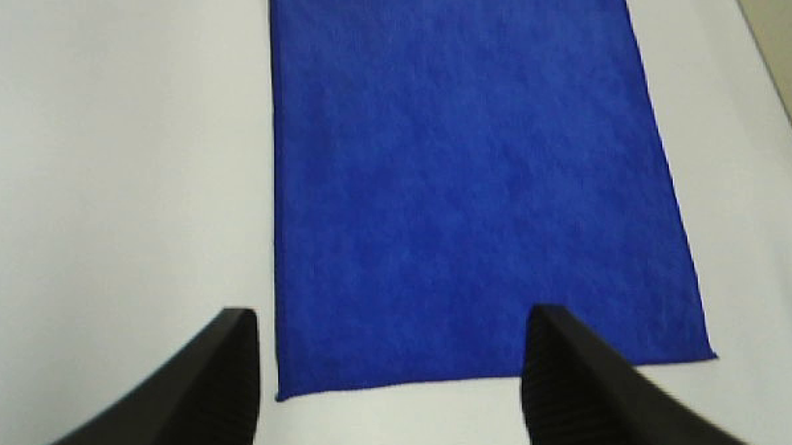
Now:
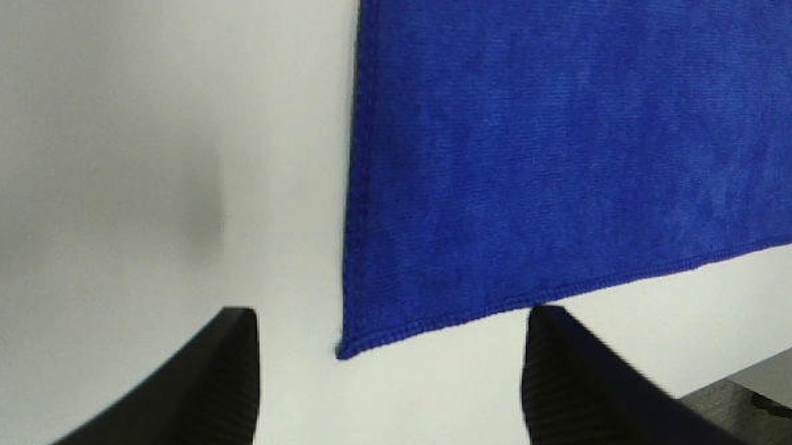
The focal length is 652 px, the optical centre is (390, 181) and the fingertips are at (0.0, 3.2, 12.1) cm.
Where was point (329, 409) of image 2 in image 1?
[273, 434]
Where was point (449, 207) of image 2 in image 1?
[334, 319]
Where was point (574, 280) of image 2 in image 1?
[430, 371]
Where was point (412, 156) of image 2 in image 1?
[308, 293]
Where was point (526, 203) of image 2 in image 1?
[385, 320]
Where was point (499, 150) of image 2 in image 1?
[360, 289]
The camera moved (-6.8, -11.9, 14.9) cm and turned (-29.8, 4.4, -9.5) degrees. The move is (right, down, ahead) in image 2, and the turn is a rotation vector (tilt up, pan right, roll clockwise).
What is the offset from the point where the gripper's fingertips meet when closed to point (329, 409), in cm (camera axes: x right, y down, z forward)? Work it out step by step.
Same point in image 1: (273, 434)
Lens distortion: small
With the camera's turn undone = (273, 434) rotated by (29.8, -4.4, 9.5) degrees = (216, 59)
Parallax in y = 59 - 409 = -350 px
Pixels from centre = 59 - 181 = -122 px
Depth = (focal length * move down - pixels from centre * move ahead) / parallax = (652 * (-11.9) - (-122) * 14.9) / (-350) = (-7758.8 - (-1817.8)) / (-350) = -5941 / (-350) = 17.0 cm
Right of the camera = (x - centre x) * depth / focal length = (329 - 390) * 17.0 / 652 = -1.6 cm
Down from the camera = (y - centre y) * depth / focal length = (409 - 181) * 17.0 / 652 = 5.9 cm
From the fingertips = (right, down, depth) - fingertips = (-1.6, 5.9, 17.0) - (0.0, 3.2, 12.1) = (-1.6, 2.7, 4.9) cm
Is that point where the fingertips would close? no
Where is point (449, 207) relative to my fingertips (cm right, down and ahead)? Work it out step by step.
Same point in image 1: (334, 319)
Lens distortion: small
With the camera's turn undone = (334, 319) rotated by (29.8, -4.4, 9.5) degrees = (286, -44)
Parallax in y = -44 - 207 = -251 px
Pixels from centre = -44 - 181 = -225 px
Depth = (focal length * move down - pixels from centre * move ahead) / parallax = (652 * (-11.9) - (-225) * 14.9) / (-251) = (-7758.8 - (-3352.5)) / (-251) = -4406.3 / (-251) = 17.6 cm
Right of the camera = (x - centre x) * depth / focal length = (449 - 390) * 17.6 / 652 = 1.6 cm
Down from the camera = (y - centre y) * depth / focal length = (207 - 181) * 17.6 / 652 = 0.7 cm
From the fingertips = (right, down, depth) - fingertips = (1.6, 0.7, 17.6) - (0.0, 3.2, 12.1) = (1.6, -2.5, 5.5) cm
Is that point where the fingertips would close? no
